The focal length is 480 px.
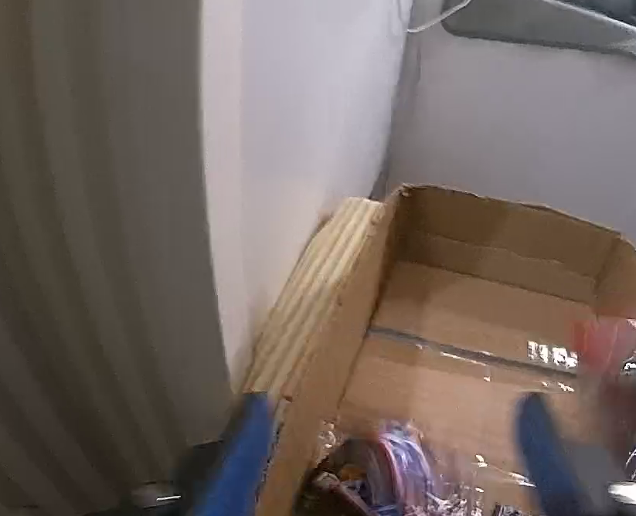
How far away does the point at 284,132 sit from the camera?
0.257 meters

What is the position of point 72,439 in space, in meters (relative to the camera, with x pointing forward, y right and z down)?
(0.293, -0.182, 0.126)

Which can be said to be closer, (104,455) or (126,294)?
(126,294)

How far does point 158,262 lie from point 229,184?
0.044 m

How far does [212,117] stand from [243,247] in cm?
8.7

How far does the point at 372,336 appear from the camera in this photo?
0.273 metres

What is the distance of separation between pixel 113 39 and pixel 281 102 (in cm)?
11.3

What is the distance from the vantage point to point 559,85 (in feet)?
2.141

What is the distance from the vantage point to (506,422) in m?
0.224

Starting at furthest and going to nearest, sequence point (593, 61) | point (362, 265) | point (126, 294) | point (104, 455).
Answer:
point (593, 61) → point (104, 455) → point (362, 265) → point (126, 294)

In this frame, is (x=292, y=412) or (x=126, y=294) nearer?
(x=292, y=412)

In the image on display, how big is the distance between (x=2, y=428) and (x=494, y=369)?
298 mm

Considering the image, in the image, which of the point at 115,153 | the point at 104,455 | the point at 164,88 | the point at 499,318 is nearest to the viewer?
the point at 164,88

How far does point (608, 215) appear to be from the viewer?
2.451 ft

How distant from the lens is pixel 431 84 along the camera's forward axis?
72.0 cm

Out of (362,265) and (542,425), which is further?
(362,265)

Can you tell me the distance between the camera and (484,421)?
225mm

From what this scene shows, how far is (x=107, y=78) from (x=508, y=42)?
2.206 ft

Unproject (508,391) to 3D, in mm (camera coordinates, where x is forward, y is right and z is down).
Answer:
(241, 104, 74)

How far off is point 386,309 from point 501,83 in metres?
0.559

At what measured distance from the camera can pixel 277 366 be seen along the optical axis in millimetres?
259

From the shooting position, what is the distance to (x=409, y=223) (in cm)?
32.0

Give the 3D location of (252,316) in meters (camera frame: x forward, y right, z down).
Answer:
(0.256, -0.036, 0.031)
